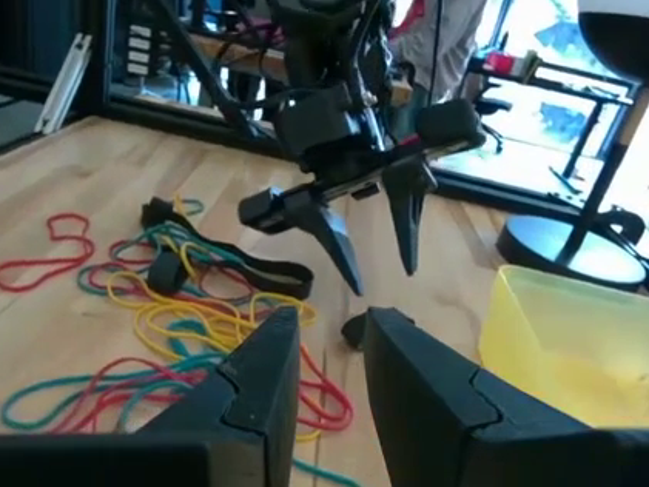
the translucent yellow bin at (x=637, y=362) observed depth (mm) = 401
lateral and vertical fingertip move to the translucent yellow bin at (x=637, y=362) (mm) = right 266; down 172
